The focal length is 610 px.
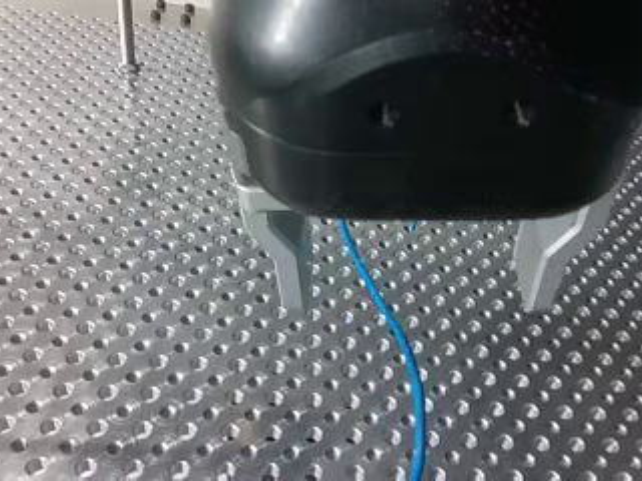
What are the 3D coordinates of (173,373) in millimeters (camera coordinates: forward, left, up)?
(320, 76, -69)

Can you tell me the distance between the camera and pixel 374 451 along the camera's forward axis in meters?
0.30

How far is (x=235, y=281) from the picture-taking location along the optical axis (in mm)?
375

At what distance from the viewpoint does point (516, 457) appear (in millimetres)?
304

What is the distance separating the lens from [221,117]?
0.52m

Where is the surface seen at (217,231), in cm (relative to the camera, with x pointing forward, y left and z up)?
(40.8, 6.8, 0.6)

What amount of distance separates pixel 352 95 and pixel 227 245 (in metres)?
0.32

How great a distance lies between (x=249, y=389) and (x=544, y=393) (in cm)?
16.6

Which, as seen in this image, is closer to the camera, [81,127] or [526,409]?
[526,409]

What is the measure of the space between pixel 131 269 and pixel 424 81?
320 millimetres

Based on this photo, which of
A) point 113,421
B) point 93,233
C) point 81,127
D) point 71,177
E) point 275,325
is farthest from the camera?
point 81,127

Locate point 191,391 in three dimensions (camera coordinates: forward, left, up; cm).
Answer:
(31.3, 6.5, -7.7)

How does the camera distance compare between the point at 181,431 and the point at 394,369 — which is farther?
the point at 394,369

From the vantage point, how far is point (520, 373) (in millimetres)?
346

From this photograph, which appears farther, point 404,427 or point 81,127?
point 81,127

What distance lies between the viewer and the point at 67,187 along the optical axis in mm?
427

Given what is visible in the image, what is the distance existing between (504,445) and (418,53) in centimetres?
28.1

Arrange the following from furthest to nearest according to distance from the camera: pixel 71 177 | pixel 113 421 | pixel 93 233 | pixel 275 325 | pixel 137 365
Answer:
1. pixel 71 177
2. pixel 93 233
3. pixel 275 325
4. pixel 137 365
5. pixel 113 421

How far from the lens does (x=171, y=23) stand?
645mm

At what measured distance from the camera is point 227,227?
413 millimetres

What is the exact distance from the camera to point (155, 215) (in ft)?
1.36

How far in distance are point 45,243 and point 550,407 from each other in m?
0.31

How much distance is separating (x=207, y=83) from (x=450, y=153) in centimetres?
50.1
